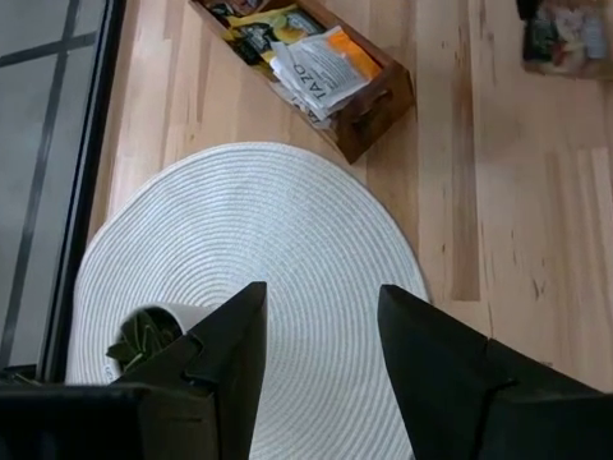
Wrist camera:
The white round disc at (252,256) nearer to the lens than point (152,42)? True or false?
True.
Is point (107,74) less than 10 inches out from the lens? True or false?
False.
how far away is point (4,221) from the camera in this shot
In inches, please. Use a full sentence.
Measured from the camera, point (4,221) is 72.0 inches away.
